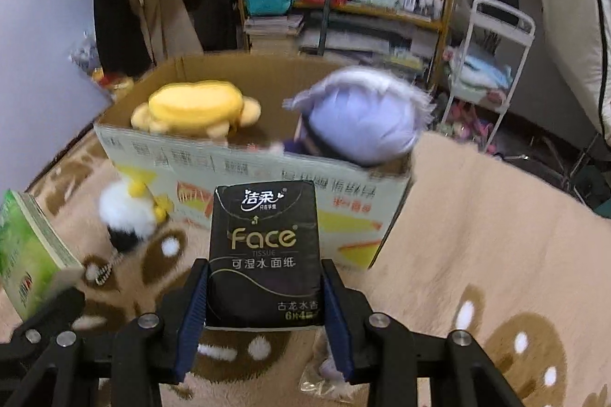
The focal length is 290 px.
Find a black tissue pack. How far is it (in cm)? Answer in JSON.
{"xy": [264, 252], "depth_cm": 10.5}
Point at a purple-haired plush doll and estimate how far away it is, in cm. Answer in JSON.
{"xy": [358, 118], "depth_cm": 12.2}
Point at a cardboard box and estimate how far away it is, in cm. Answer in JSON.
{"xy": [265, 169], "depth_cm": 16.9}
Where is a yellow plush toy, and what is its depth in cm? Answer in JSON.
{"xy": [196, 109], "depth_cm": 22.7}
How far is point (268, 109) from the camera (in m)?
0.303
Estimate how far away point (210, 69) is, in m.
0.288
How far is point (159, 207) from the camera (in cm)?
25.7
